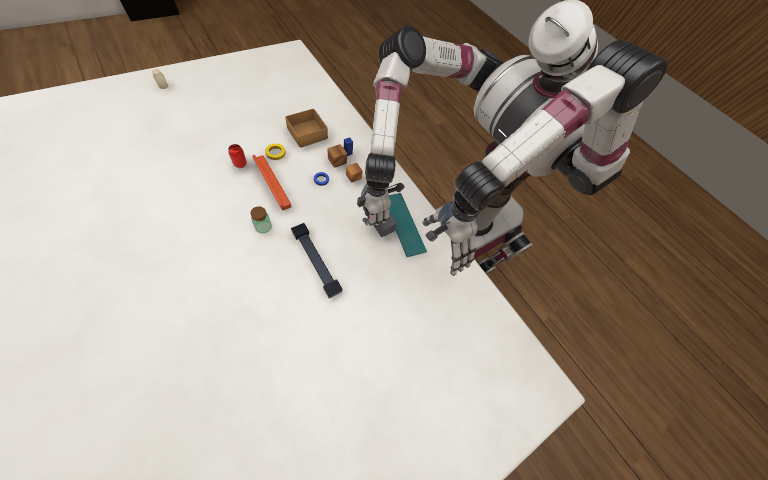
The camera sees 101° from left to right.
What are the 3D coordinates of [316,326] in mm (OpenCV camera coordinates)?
(-203, 260, 957)

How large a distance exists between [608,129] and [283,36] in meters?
3.177

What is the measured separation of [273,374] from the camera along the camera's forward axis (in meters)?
0.879

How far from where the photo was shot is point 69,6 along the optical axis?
2.608 metres

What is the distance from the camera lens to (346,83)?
108.26 inches

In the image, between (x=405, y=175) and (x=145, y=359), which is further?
(x=405, y=175)

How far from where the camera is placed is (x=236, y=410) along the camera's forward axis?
0.826 m

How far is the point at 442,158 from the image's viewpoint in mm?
2457

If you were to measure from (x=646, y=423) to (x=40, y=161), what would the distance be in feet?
9.627

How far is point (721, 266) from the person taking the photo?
7.518 ft

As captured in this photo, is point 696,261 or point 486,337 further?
point 696,261

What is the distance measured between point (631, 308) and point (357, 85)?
8.643ft

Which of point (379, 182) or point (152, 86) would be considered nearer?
point (379, 182)

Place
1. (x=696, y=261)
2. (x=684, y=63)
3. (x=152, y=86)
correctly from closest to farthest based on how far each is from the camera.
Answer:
(x=152, y=86) < (x=696, y=261) < (x=684, y=63)

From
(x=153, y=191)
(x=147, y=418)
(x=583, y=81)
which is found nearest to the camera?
(x=583, y=81)

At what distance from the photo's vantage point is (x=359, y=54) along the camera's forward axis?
2.985 m

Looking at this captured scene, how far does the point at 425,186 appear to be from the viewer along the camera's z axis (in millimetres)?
2295

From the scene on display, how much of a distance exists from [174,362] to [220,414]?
0.633 feet

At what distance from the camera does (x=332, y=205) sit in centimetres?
118.0

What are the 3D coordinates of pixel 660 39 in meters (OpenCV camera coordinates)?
(3.045, -2.208, 3.503)

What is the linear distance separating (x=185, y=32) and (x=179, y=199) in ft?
8.556

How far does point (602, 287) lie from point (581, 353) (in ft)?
1.664

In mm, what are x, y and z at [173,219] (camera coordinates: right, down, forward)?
(-707, -69, 1068)
